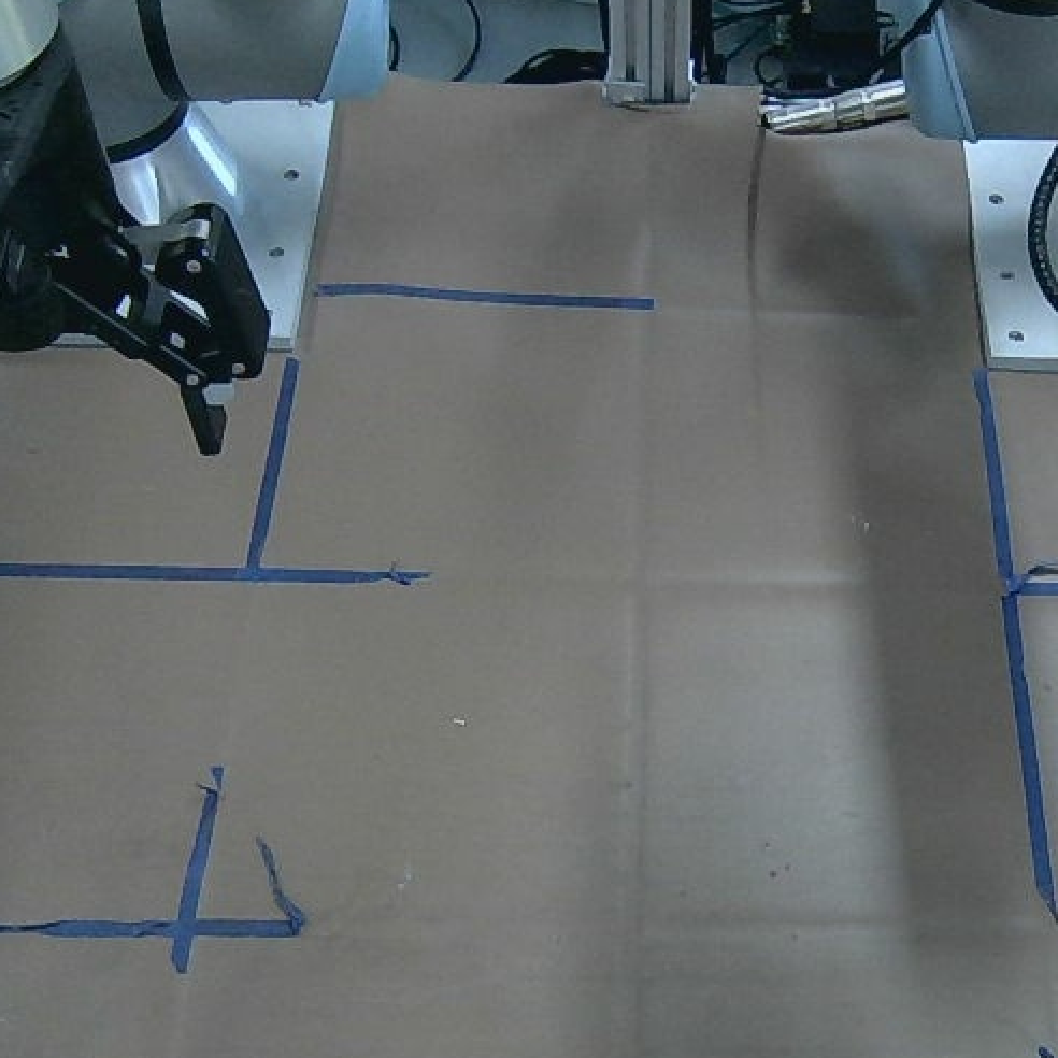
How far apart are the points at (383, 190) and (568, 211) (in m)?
0.142
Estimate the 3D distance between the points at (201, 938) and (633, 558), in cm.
35.3
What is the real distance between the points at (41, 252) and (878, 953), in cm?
55.8
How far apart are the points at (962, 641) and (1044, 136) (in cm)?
34.2
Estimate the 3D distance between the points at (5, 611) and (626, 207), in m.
0.533
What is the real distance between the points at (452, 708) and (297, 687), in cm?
9.8
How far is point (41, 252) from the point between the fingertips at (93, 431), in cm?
12.3
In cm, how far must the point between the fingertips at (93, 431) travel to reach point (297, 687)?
34.0
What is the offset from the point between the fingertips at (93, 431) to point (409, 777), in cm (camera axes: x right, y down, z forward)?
5.7, 15.2, 30.1
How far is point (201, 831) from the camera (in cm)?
87.1
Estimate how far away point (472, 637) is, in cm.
94.6
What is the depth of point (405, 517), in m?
0.989
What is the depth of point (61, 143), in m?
0.466
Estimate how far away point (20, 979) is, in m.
0.820
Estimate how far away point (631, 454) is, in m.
1.025
